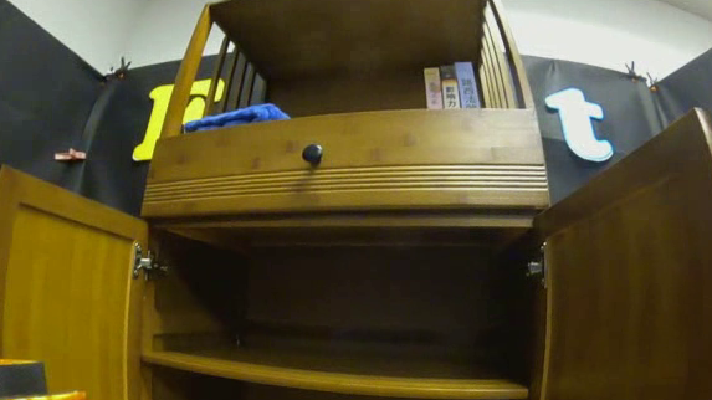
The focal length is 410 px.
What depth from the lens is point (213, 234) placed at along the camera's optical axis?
2.019 ft

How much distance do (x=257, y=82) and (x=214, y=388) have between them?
35.78 inches

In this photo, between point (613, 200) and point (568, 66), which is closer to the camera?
point (613, 200)

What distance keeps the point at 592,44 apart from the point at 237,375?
165.5 cm

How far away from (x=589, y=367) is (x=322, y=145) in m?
0.43

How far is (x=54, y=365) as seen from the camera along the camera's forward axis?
333 millimetres

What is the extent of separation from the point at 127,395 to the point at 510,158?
2.120ft

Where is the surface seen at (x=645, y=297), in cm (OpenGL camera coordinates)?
(20.1, -6.5, -21.3)

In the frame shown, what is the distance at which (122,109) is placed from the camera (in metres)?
1.19

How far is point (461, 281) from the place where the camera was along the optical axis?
0.79 m

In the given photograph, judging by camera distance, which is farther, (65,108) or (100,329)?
(65,108)

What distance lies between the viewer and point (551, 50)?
48.64 inches

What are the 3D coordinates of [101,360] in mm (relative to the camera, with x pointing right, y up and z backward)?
(-347, -235, -416)

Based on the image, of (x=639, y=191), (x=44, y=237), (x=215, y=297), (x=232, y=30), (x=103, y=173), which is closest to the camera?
(x=639, y=191)

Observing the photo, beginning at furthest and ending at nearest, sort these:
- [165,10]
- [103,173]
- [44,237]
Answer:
[165,10], [103,173], [44,237]

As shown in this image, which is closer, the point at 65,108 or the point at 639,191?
the point at 639,191

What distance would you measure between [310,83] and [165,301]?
76.8cm

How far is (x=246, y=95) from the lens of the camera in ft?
3.27

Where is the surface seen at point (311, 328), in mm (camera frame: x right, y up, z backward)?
(-94, -306, -794)

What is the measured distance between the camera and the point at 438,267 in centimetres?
80.5

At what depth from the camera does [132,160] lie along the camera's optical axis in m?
1.09

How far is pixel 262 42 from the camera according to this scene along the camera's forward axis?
93.0 centimetres

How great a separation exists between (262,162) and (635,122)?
1146 mm
